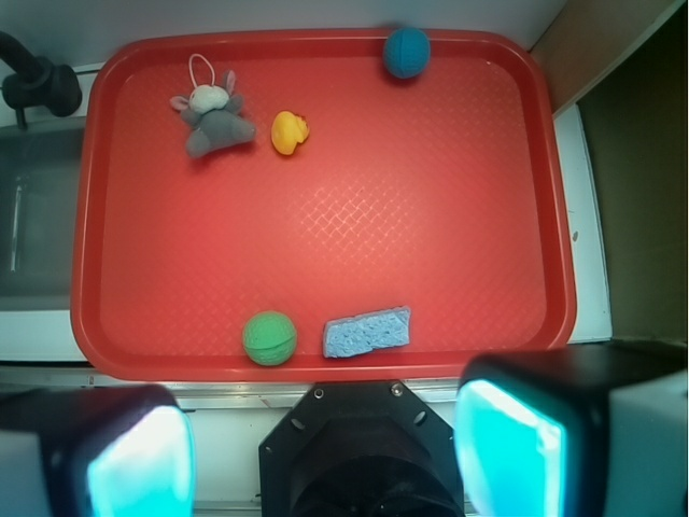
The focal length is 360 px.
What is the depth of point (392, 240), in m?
0.30
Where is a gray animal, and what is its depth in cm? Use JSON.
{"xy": [215, 121], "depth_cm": 27.4}
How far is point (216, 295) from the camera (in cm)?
29.5
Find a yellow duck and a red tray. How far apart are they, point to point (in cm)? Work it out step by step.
Yellow duck: at (289, 131), depth ≈ 28.8 cm
Red tray: at (324, 238), depth ≈ 30.1 cm
Gap across the image ≈ 9.1 cm
Depth gap = 30.1 - 28.8 = 1.3 cm
Total distance = √(gap across the image² + depth gap²) = √(9.1² + 1.3²) = 9.2 cm
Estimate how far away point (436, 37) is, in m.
0.30
